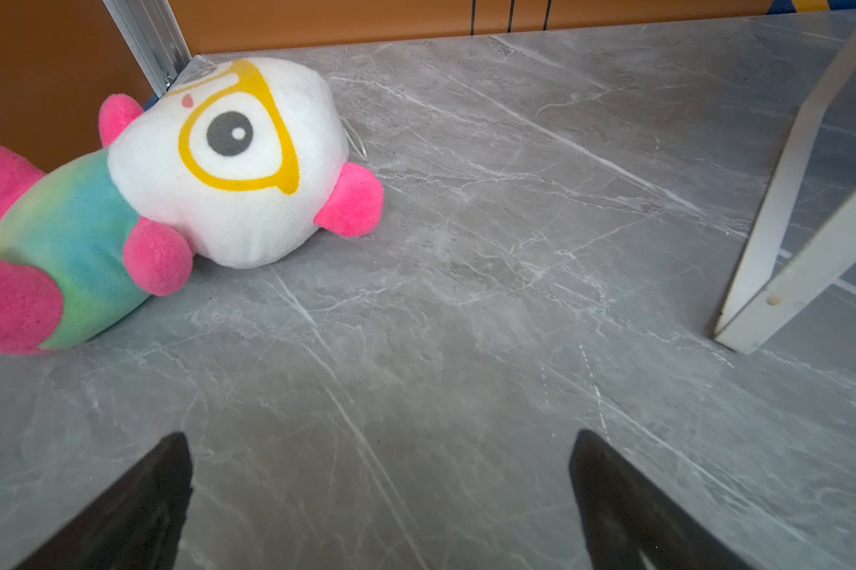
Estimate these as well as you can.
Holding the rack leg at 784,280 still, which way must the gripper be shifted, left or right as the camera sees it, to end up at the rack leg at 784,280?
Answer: right
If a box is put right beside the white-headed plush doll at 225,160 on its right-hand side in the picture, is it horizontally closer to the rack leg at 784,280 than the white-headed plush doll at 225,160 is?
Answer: yes
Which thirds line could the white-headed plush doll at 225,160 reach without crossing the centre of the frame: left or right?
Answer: left
